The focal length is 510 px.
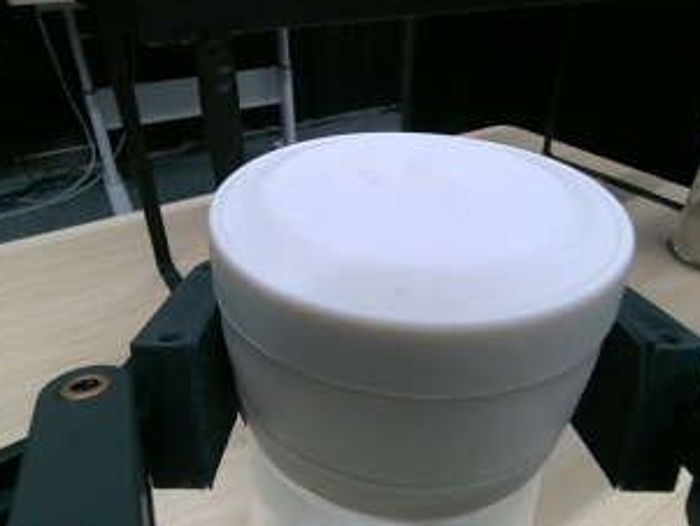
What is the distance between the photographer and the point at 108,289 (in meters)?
0.398

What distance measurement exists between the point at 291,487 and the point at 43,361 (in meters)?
0.318

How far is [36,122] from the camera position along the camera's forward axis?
188.4cm

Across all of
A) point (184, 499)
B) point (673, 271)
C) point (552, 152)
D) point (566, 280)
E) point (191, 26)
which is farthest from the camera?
point (552, 152)

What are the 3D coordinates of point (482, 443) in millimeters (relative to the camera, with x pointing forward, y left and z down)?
(66, -17, 24)

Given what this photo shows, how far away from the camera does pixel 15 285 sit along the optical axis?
1.323ft

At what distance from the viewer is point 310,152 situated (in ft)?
0.294

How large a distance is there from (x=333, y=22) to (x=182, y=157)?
2153 mm

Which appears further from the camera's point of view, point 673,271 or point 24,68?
point 24,68

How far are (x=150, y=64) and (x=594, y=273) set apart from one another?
78.01 inches

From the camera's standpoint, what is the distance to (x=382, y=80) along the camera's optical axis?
8.137ft

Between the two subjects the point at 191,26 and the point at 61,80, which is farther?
the point at 61,80

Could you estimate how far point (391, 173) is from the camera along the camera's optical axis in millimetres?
84

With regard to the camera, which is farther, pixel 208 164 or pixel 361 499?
pixel 208 164

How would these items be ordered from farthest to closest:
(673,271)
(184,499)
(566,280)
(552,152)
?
(552,152) → (673,271) → (184,499) → (566,280)

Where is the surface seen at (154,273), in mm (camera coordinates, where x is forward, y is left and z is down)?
(416, 161, 9)

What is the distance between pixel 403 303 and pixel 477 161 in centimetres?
4.1

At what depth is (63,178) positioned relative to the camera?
200.1 centimetres

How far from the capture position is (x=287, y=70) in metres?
1.856

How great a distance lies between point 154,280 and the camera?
1.338 ft

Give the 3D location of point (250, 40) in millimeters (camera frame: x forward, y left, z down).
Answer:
(1895, 375, -835)

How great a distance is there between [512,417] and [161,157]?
2309 millimetres

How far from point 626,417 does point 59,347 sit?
1.179 feet
